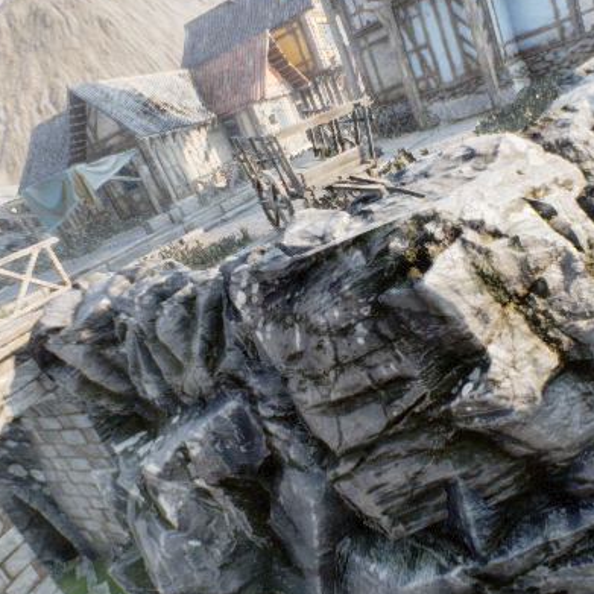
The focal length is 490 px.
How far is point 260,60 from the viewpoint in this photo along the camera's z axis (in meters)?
23.5

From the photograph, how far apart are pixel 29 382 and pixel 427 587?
7.62 meters

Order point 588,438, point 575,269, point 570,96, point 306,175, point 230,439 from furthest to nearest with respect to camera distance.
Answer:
point 570,96 → point 230,439 → point 306,175 → point 588,438 → point 575,269

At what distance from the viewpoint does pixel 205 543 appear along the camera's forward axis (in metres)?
8.23

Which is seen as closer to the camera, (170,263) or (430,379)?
(430,379)

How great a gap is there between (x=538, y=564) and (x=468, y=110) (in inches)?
486

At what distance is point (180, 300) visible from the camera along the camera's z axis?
7567mm

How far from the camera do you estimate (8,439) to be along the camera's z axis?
12203mm

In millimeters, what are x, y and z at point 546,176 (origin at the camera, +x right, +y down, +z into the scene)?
(3203, -1540, 5773)

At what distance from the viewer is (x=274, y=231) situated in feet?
29.1

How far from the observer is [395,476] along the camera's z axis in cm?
653

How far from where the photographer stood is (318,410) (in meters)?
6.49

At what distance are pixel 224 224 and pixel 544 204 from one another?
28.6ft

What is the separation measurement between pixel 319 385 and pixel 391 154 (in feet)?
28.4

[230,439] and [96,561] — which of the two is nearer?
[230,439]

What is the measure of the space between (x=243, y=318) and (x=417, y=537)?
389cm

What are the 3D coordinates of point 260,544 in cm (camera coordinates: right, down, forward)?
(-50, 379, 813)

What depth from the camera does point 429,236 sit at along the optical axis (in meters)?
5.39

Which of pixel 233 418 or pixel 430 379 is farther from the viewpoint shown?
pixel 233 418

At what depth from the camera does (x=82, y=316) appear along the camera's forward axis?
9.00m

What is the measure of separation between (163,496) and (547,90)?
10088mm

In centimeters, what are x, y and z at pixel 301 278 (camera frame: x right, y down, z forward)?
(9, -25, 616)

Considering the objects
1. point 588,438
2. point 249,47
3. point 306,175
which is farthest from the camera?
point 249,47
